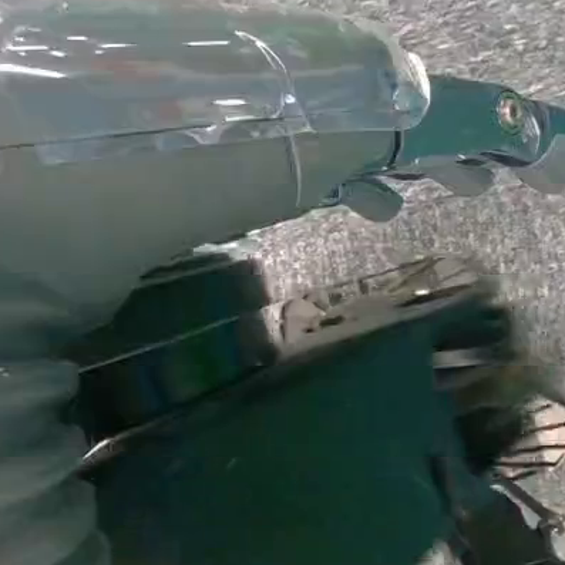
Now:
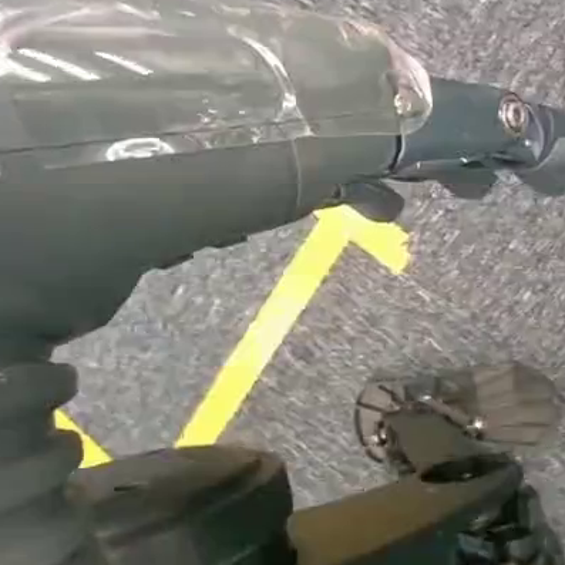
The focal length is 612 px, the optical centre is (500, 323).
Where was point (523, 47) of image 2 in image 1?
out of view
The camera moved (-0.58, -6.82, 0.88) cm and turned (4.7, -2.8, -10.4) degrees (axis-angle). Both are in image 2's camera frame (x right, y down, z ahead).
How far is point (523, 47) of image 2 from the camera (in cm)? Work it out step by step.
Same point in image 1: out of view, so can't triangulate
Estimated depth ≈ 53.6 cm
